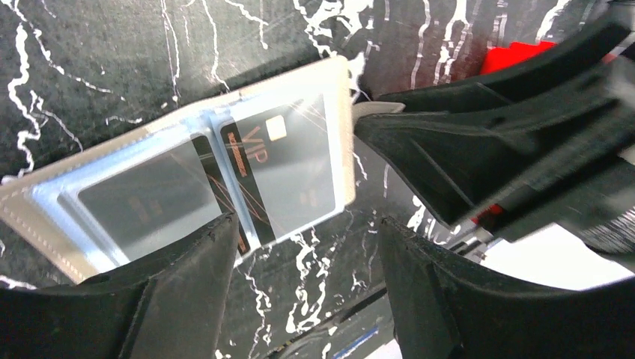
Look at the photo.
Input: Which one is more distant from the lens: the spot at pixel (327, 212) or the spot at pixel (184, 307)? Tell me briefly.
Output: I'd go with the spot at pixel (327, 212).
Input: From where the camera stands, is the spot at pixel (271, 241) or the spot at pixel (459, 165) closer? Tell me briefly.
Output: Looks like the spot at pixel (459, 165).
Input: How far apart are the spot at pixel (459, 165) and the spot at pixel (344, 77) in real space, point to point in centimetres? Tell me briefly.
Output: Just about 7.5cm.
